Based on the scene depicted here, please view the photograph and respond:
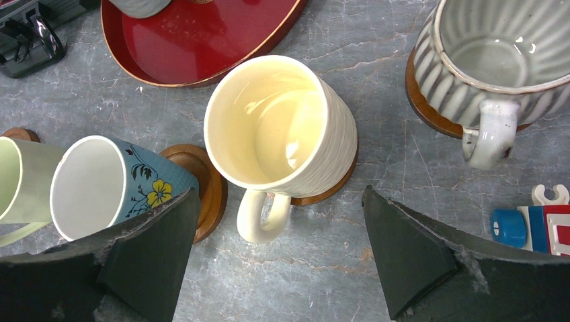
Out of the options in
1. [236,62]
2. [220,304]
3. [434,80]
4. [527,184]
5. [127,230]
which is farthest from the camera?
[236,62]

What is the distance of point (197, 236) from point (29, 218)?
0.566ft

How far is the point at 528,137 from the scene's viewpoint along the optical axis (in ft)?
0.71

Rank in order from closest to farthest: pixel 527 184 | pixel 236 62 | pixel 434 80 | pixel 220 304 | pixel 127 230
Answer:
1. pixel 127 230
2. pixel 434 80
3. pixel 527 184
4. pixel 220 304
5. pixel 236 62

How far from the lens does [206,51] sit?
1.104 feet

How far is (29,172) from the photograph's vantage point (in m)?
0.28

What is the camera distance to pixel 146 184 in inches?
8.59

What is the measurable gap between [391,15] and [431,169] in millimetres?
148

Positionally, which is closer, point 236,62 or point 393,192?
point 393,192

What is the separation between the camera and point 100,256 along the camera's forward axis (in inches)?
2.74

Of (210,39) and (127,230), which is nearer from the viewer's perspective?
(127,230)

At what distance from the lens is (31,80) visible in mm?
457

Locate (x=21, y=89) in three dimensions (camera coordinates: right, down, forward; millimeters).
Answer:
(-421, -117, 463)

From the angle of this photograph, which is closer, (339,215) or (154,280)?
(154,280)

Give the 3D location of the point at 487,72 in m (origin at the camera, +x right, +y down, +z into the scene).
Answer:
(0.158, -0.070, 0.223)

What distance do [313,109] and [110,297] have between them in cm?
21.4

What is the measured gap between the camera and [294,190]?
20.3 centimetres

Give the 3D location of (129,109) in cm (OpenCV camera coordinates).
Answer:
(-19.8, -6.8, 37.0)

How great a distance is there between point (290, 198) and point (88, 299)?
19.0cm

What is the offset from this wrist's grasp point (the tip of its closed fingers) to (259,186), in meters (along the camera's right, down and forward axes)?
(-0.014, -0.001, 0.035)

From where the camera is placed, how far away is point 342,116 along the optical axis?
0.20 meters

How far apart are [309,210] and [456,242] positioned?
0.631ft

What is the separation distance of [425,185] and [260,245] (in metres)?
0.16

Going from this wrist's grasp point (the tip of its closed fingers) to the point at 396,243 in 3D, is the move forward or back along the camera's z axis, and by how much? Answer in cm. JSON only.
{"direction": "back", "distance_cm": 4.2}

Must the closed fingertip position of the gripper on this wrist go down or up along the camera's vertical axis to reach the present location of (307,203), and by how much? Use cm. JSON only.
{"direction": "down", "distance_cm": 2.1}

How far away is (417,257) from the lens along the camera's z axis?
90mm

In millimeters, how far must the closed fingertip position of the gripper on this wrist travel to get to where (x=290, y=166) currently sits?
118
